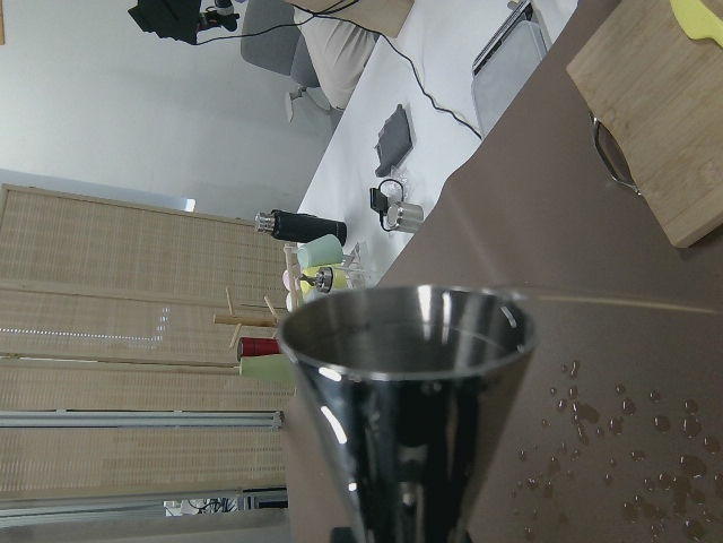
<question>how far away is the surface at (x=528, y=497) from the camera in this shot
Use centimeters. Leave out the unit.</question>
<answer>56.2</answer>
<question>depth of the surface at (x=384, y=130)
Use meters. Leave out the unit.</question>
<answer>1.176</answer>
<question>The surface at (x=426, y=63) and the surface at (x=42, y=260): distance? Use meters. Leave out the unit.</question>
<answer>1.599</answer>
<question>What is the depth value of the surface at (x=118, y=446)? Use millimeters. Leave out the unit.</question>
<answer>1693</answer>
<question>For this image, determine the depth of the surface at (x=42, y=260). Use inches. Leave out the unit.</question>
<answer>75.6</answer>
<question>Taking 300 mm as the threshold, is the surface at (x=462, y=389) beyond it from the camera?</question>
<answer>no</answer>
